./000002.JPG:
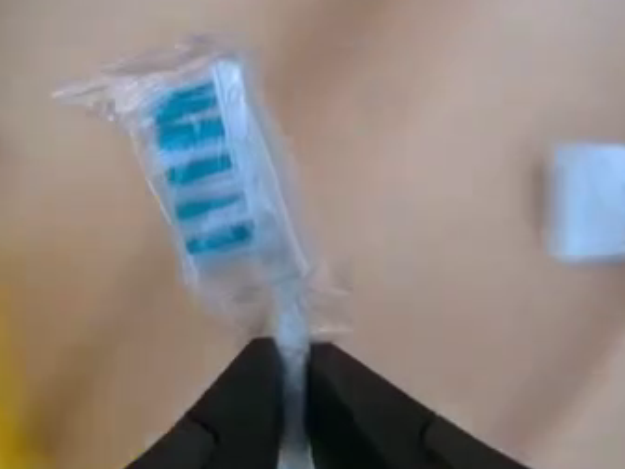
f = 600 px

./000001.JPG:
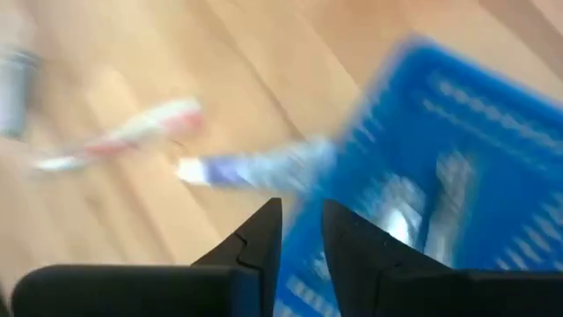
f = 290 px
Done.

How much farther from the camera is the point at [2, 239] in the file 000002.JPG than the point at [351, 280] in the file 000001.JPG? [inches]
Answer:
4.8
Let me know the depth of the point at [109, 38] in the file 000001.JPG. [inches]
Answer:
9.1
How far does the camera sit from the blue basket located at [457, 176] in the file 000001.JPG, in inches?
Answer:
6.1
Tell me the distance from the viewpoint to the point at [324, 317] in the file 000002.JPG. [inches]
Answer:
7.8
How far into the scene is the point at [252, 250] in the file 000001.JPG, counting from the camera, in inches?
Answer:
2.6
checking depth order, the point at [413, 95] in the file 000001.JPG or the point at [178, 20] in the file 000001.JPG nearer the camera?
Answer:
point at [413, 95] in the file 000001.JPG
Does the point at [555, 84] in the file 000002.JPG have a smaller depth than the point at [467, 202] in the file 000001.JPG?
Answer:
nope
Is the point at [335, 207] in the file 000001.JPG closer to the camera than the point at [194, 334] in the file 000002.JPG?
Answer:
yep
